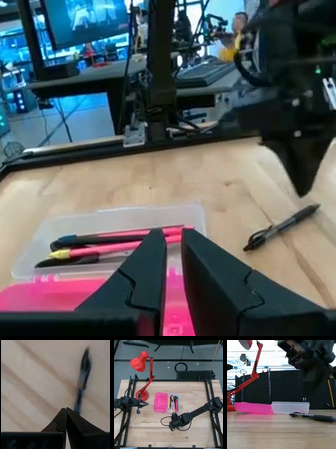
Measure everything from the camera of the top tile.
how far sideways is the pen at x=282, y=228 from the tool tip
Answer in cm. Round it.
right: 17 cm
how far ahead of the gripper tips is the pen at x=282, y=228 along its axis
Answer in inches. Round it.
approximately 10 in
